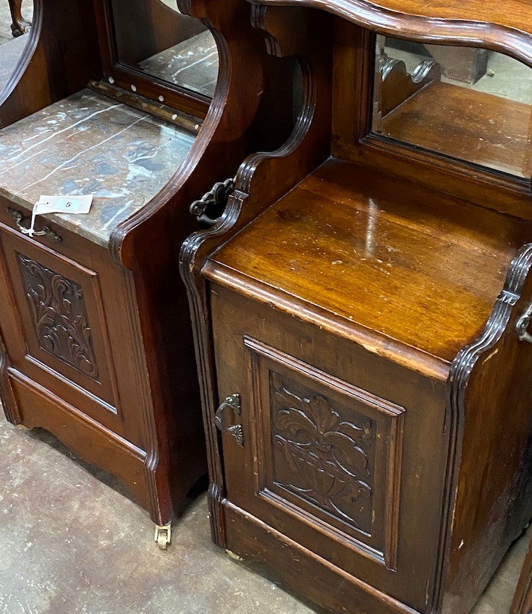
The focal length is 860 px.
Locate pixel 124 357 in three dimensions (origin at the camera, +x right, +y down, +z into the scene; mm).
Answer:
(-306, 109, 1882)

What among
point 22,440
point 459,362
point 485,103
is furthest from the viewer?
point 22,440

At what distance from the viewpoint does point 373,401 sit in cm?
146

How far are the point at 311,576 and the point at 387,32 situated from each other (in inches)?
45.5

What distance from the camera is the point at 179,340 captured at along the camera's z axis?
1.88m

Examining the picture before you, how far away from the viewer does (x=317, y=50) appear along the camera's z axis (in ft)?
5.30

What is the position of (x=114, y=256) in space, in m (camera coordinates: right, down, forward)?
(-0.28, -0.10, 1.63)

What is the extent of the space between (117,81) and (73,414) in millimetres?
824

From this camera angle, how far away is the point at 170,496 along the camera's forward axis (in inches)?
81.1

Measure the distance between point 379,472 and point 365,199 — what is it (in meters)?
0.52

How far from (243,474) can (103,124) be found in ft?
2.82

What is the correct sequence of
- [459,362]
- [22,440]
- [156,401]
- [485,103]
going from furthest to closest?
1. [22,440]
2. [156,401]
3. [485,103]
4. [459,362]

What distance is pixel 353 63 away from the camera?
1638mm

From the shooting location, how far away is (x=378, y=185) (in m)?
1.70

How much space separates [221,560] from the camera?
6.85ft

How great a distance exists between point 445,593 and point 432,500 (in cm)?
25

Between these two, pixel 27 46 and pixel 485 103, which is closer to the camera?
pixel 485 103

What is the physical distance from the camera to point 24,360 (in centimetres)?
221

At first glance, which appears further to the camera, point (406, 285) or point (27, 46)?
point (27, 46)

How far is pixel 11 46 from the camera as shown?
2.75 meters

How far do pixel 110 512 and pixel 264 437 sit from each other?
662mm

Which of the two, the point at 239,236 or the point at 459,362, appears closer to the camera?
the point at 459,362

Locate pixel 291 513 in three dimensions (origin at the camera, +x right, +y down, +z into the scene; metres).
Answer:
(0.05, 0.43, 1.81)
